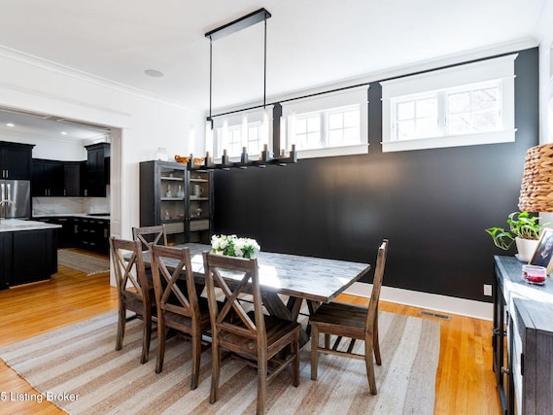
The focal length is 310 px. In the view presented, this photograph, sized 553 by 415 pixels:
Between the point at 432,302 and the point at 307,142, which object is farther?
the point at 307,142

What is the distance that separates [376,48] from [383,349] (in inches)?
115

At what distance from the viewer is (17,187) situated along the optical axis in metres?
6.67

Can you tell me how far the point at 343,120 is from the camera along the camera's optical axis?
4.14 metres

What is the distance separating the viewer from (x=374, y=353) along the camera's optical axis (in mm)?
2428

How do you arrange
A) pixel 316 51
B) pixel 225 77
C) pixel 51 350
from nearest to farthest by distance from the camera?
pixel 51 350 < pixel 316 51 < pixel 225 77

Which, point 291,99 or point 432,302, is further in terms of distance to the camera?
point 291,99

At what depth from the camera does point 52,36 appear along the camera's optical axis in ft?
9.64

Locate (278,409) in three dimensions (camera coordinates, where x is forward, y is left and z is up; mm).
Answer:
(1907, -14, -1258)

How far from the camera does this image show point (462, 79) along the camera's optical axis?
3276 millimetres

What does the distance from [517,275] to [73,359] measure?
3.30 metres

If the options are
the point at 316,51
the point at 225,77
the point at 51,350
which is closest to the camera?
the point at 51,350

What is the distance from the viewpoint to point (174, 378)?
88.8 inches

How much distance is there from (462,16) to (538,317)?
8.26 feet

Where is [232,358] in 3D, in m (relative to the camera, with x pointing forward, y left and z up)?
(2.27, 0.32, -1.11)

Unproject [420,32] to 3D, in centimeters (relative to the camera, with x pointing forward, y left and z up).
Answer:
(283, -134, 163)

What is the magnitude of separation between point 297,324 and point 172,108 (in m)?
4.15

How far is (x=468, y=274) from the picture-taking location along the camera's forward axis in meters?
3.30

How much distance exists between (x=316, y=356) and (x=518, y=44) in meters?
3.50

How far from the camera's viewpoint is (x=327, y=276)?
7.54 ft

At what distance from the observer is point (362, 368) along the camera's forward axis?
7.77 ft

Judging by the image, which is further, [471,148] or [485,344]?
[471,148]

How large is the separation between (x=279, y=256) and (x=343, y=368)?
45.4 inches
